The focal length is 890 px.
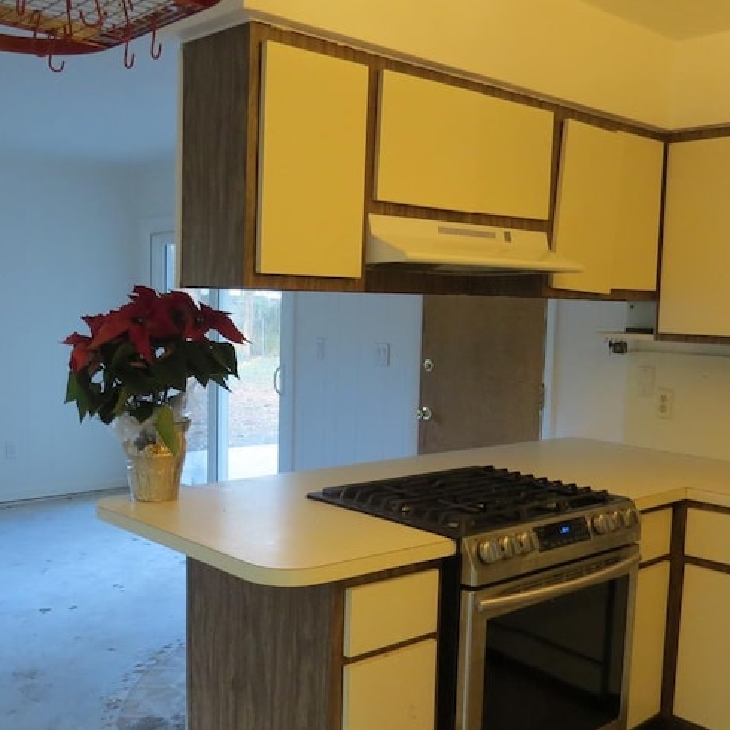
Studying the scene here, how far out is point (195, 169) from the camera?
2.36m

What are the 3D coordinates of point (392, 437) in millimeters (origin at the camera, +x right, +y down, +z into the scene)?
(140, 366, 4502)

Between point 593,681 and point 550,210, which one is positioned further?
point 550,210

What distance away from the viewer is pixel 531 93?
2781mm

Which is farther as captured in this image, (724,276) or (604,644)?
(724,276)

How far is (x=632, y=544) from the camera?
248 centimetres

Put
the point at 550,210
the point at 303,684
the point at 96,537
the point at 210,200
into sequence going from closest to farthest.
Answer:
the point at 303,684, the point at 210,200, the point at 550,210, the point at 96,537

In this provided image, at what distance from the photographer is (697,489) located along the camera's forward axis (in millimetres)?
2716

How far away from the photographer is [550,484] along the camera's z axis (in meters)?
2.59

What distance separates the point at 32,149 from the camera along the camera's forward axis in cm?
613

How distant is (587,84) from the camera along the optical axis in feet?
9.65

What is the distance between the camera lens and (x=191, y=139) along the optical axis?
2361 mm

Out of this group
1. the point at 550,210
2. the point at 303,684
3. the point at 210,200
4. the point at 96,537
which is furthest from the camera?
the point at 96,537

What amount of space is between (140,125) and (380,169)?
3207 millimetres

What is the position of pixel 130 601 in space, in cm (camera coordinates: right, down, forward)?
(-115, 116, 435)

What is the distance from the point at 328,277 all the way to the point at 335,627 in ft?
3.05

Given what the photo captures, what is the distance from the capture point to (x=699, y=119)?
320 cm

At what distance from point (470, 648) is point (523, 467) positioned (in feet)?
3.38

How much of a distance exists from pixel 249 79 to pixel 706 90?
182 cm

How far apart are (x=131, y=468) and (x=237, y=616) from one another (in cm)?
46

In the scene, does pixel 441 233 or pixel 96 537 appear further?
pixel 96 537

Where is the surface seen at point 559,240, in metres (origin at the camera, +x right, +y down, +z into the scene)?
(0.64, -0.41, 2.93)

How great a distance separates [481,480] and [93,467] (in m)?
4.92
